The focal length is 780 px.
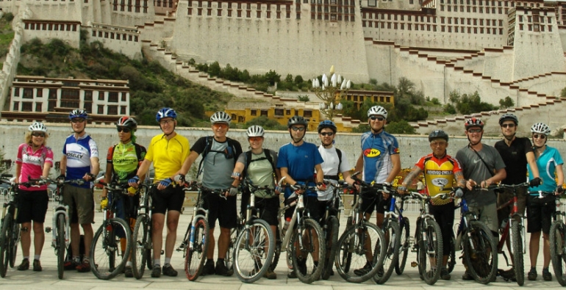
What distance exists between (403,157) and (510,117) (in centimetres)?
3239

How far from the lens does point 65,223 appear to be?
8211 millimetres

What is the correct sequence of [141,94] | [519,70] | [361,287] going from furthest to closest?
[519,70] > [141,94] > [361,287]

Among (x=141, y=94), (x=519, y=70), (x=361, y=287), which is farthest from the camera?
(x=519, y=70)

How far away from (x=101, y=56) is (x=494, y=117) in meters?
27.9

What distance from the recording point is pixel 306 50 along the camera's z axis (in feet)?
205

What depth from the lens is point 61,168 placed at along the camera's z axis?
866 centimetres

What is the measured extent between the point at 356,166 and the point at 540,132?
2.10m

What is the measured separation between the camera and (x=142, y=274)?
25.7ft

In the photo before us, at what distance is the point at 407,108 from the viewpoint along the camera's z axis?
5662 cm

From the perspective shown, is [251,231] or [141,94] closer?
[251,231]

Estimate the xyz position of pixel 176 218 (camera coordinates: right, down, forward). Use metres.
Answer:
(-1.13, 0.78, 8.23)

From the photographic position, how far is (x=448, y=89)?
61.7 m

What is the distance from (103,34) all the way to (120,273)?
50972 millimetres

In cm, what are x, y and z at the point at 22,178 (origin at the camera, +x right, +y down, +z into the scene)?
(-291, 38, 868)

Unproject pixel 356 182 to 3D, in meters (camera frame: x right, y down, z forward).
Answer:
(0.78, 0.40, 8.20)

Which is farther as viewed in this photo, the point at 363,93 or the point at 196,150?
the point at 363,93

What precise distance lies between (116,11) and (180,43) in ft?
21.5

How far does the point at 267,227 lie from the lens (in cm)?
776

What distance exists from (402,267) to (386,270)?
0.45m

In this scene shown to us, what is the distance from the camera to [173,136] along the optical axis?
27.7 feet

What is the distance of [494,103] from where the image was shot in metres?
59.9

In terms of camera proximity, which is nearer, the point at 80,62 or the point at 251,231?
the point at 251,231
